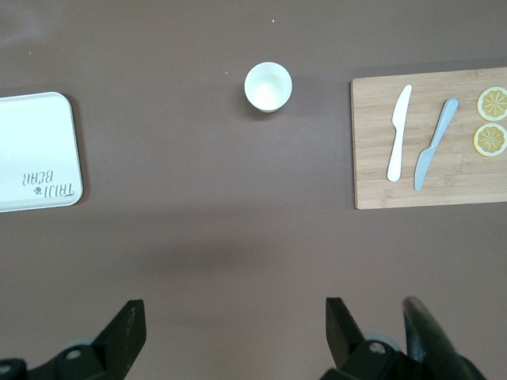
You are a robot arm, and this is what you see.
Q1. What's the distance to the white cup at pixel (268, 82) from the camera position? (Unit: cm)
A1. 52.6 centimetres

Q2. For the white cup at pixel (268, 82), what's the left/right correction for the gripper? (Unit: cm)
A2. 3.6 centimetres right

Q3. Is moving up or moving down in the wrist cam view what aims the gripper at the white cup at pixel (268, 82)?
A3. up

